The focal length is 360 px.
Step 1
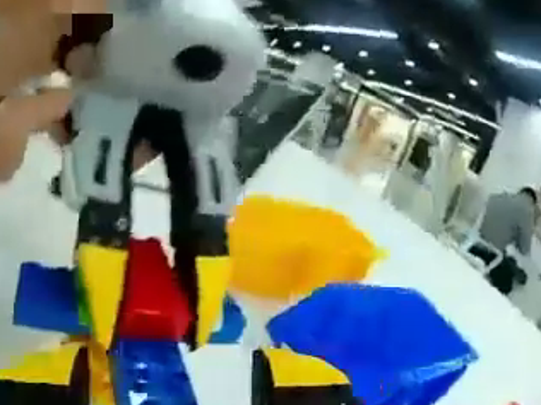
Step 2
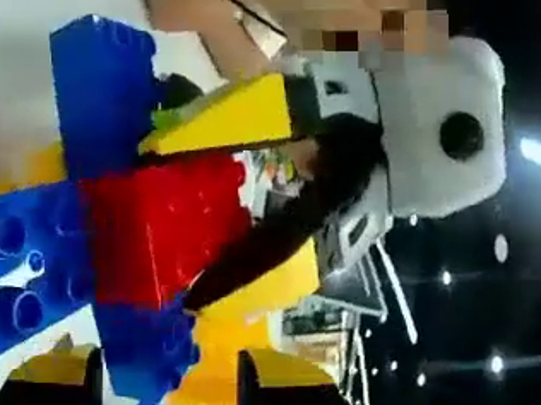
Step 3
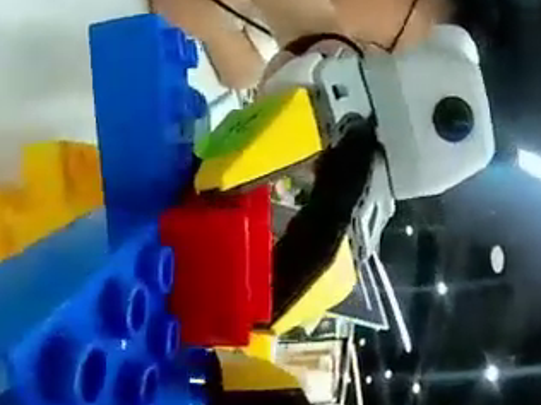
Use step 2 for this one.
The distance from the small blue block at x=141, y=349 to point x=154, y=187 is 5.3 centimetres.
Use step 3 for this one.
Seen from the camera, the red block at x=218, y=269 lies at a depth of 7.7 centimetres.
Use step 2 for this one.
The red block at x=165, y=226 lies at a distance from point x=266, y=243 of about 4.7 centimetres.
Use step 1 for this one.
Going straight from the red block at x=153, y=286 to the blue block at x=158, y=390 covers 5.3 centimetres.
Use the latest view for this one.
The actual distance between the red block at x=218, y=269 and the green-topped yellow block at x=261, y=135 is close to 3.6 centimetres.
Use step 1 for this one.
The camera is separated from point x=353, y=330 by 33.6 centimetres.
